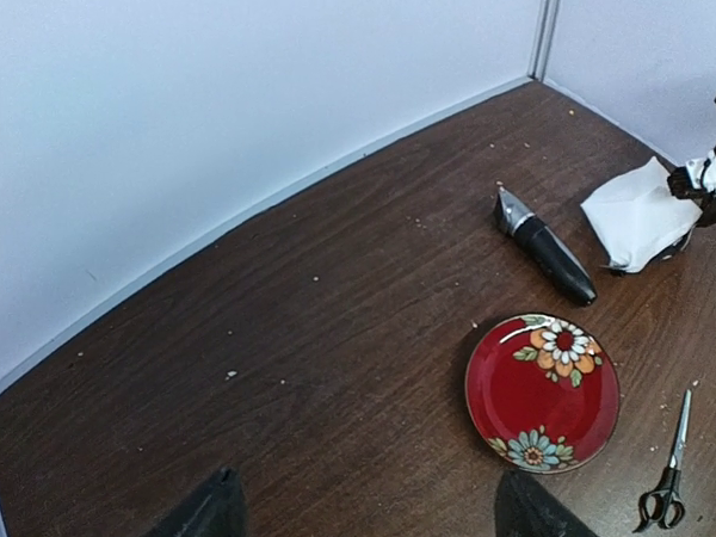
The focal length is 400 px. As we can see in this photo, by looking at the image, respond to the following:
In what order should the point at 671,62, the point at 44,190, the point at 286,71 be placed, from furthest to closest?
the point at 671,62
the point at 286,71
the point at 44,190

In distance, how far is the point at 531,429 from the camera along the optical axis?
1.046 ft

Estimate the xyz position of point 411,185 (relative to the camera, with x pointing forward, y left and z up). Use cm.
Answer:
(52.1, -7.0, 11.0)

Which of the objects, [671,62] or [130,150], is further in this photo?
[671,62]

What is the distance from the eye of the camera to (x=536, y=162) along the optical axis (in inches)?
21.21

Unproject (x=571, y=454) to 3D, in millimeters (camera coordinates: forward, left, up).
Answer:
(295, -189, -163)

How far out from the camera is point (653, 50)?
0.50 meters

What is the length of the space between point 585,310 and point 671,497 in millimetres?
222

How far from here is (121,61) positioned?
313mm

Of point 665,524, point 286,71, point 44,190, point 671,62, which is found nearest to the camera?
point 665,524

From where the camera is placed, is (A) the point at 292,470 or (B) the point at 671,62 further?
(B) the point at 671,62

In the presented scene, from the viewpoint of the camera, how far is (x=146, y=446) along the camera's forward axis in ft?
1.11

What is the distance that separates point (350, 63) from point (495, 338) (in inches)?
15.07

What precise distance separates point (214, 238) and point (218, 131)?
0.449 ft

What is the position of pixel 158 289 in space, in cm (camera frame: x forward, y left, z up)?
(45.3, 24.6, -2.4)

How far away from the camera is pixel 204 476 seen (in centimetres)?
32.1

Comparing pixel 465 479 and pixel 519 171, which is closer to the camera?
pixel 465 479

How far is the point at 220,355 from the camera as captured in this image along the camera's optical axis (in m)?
0.40

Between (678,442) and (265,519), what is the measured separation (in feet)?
1.34

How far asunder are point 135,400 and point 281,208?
29.6 cm

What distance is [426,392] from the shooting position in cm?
35.8

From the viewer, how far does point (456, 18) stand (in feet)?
1.74

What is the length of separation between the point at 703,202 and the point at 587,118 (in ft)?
0.96
